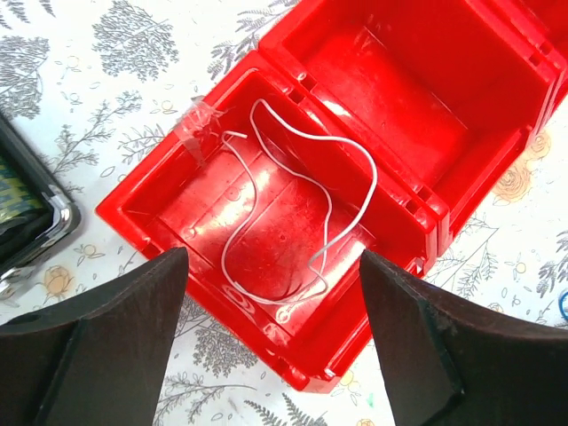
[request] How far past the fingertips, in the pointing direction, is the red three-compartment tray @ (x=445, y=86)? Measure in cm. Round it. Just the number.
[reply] 17
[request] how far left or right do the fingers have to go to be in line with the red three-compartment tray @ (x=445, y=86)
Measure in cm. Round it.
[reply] right by 13
